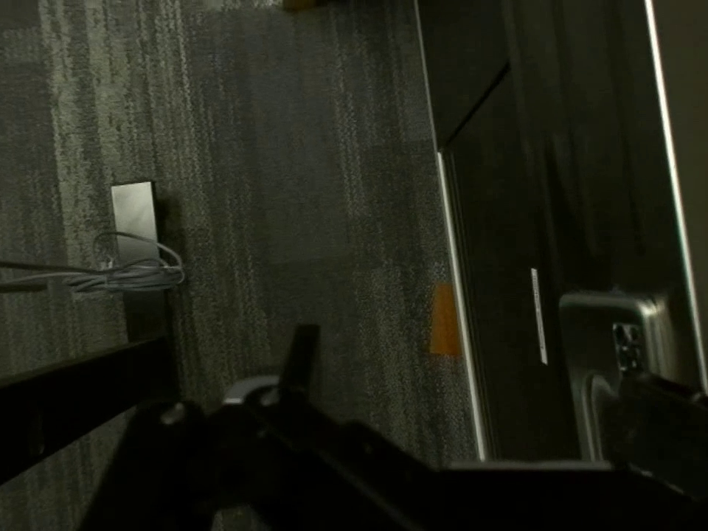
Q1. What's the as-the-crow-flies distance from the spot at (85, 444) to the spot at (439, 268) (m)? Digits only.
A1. 0.71

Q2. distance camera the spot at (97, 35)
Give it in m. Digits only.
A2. 1.00

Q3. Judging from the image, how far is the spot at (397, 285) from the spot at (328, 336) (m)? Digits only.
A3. 0.16

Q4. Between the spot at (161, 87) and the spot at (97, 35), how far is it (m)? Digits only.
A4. 0.15

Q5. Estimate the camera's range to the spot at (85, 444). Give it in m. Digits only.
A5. 0.98

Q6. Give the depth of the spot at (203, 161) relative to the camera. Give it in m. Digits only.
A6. 0.99

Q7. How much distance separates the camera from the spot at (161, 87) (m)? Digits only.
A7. 1.00

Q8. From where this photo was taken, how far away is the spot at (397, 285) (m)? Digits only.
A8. 1.00

